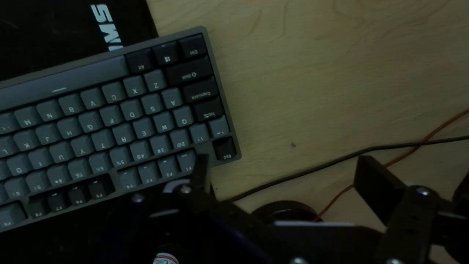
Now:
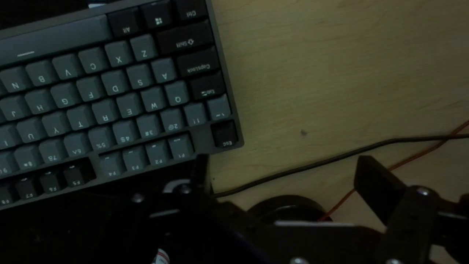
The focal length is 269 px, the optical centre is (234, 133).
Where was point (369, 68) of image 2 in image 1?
[345, 87]
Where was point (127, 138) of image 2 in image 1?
[142, 155]
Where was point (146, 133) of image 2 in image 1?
[158, 151]
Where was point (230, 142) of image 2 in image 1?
[229, 155]
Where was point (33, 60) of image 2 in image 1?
[64, 94]
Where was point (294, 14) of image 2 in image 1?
[278, 46]
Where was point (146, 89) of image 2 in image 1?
[157, 114]
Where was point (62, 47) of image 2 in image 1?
[89, 83]
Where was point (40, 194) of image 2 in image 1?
[68, 207]
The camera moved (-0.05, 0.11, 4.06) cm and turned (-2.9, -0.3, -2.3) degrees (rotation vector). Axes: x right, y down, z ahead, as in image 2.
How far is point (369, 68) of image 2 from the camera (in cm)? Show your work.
Match in image 1: (345, 87)
Lens distortion: small
Corrected for the turn = (345, 87) rotated by (2.9, 0.3, 2.3) degrees = (350, 77)
Shift in x = 350 - 369 = -19 px
Pixels from centre = 350 - 234 = 116 px
Depth = (focal length * move right - pixels from centre * move ahead) / shift = (269 * (-0.05) - 116 * 4.06) / (-19) = (-13.45 - 470.96) / (-19) = -484.41 / (-19) = 25.5 cm
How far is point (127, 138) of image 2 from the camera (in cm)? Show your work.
Match in image 1: (142, 155)
Lens distortion: small
Corrected for the turn = (142, 155) rotated by (2.9, 0.3, 2.3) degrees = (143, 138)
Shift in x = 143 - 127 = 16 px
Pixels from centre = 143 - 234 = -91 px
Depth = (focal length * move right - pixels from centre * move ahead) / shift = (269 * (-0.05) - (-91) * 4.06) / 16 = (-13.45 - (-369.46)) / 16 = 356.01 / 16 = 22.3 cm
